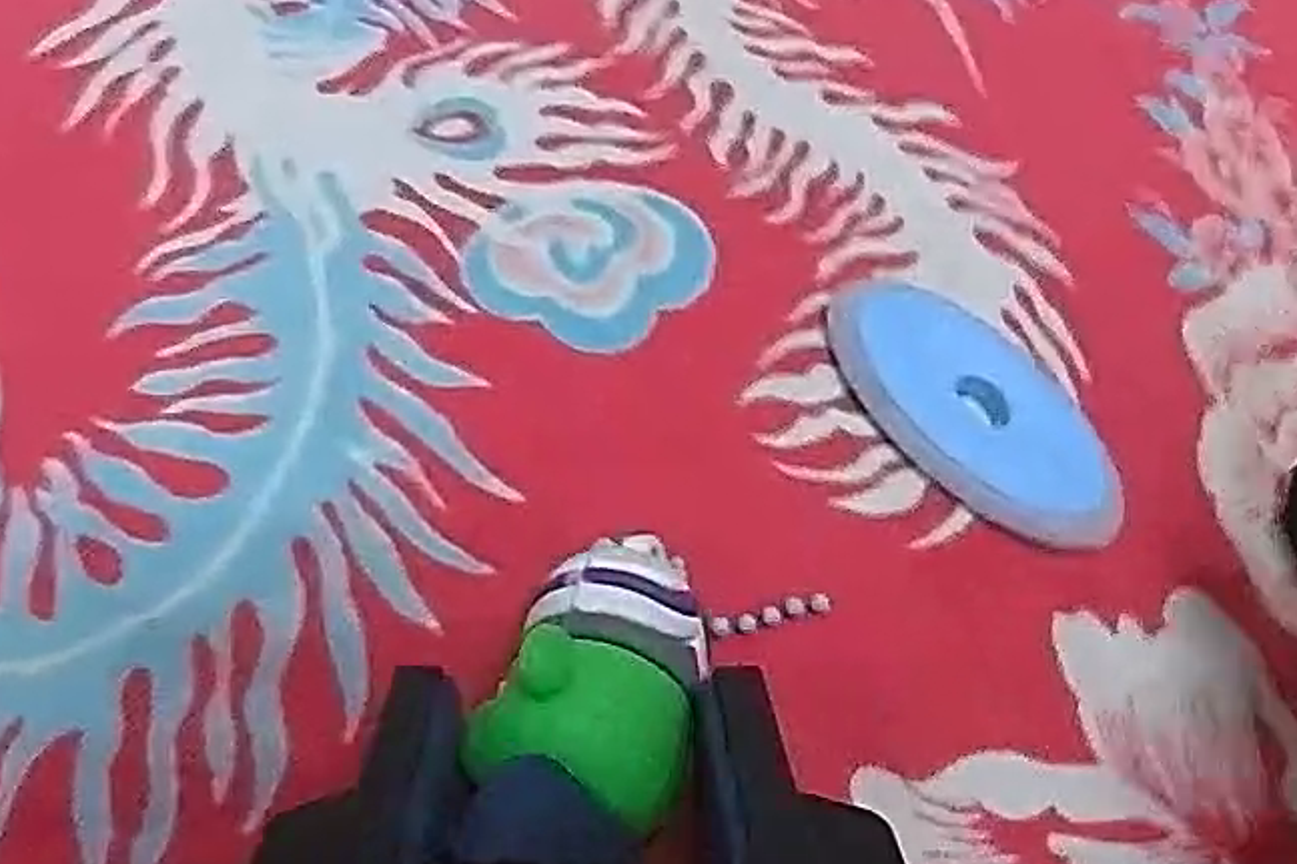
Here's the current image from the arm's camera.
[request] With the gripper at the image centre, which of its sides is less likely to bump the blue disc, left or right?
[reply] Left.
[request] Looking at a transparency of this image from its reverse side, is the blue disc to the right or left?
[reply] Left.
